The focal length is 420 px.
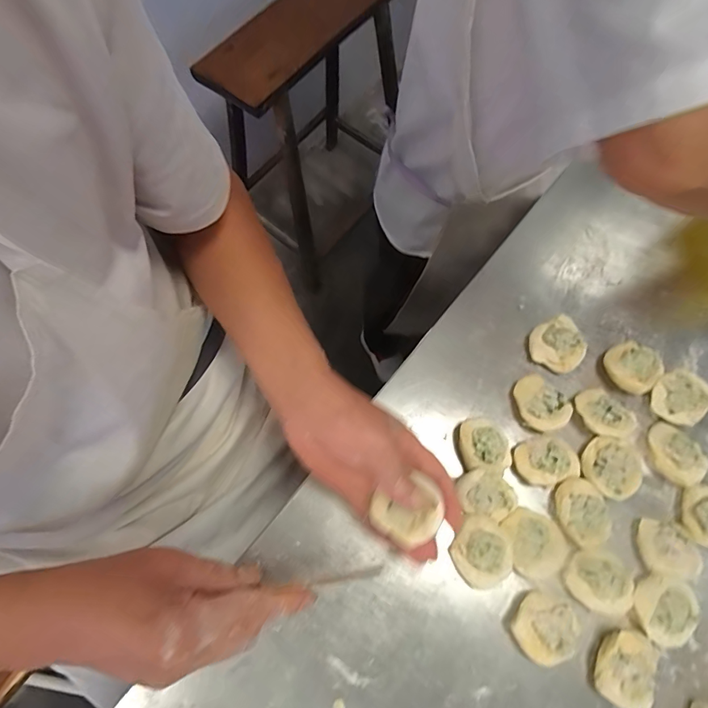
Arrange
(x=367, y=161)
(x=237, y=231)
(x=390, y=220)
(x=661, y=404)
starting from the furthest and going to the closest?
(x=367, y=161)
(x=390, y=220)
(x=661, y=404)
(x=237, y=231)

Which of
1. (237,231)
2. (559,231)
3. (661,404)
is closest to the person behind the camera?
(237,231)

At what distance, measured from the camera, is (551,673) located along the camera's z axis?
361mm

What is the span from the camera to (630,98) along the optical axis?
0.808 feet

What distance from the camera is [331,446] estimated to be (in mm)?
310

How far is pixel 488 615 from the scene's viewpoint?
1.237 ft

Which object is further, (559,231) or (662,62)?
(559,231)

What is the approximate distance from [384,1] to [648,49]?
1060 mm

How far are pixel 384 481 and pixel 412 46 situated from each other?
471 mm

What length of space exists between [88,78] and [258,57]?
0.799 metres

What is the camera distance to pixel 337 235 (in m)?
1.550

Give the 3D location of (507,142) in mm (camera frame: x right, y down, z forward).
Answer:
(169, -233, 464)

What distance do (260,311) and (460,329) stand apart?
0.225 metres

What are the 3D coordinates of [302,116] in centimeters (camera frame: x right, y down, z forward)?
(-15.0, -69.8, 123.4)

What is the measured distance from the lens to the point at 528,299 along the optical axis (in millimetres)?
485

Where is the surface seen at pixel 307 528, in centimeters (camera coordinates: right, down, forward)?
(-4.4, 16.5, 39.9)

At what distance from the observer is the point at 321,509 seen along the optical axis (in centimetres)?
40.4

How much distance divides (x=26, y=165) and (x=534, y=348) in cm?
43.8

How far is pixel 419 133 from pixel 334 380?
1.254ft

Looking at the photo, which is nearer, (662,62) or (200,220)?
(662,62)

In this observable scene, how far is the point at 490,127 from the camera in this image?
0.468 metres

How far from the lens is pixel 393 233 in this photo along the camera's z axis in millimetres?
697
